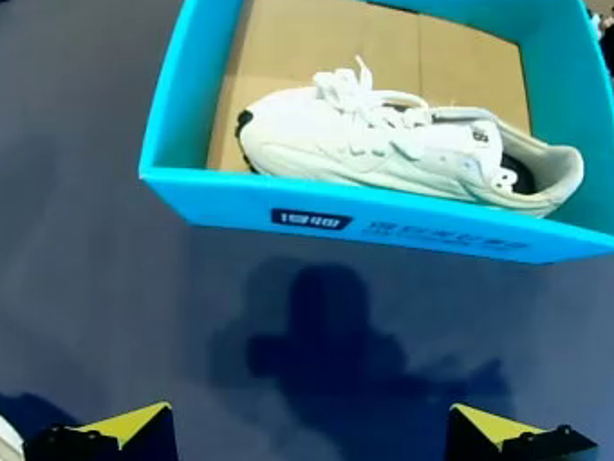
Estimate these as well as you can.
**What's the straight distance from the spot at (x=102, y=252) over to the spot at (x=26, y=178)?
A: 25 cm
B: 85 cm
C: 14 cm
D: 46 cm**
C

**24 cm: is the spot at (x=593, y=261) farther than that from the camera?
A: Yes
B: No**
A

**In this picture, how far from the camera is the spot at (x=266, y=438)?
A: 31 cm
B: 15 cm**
A

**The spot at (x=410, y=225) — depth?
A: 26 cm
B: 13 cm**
A

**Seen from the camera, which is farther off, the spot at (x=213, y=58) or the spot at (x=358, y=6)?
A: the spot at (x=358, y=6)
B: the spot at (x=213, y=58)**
A

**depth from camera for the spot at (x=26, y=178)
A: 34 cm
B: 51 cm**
A

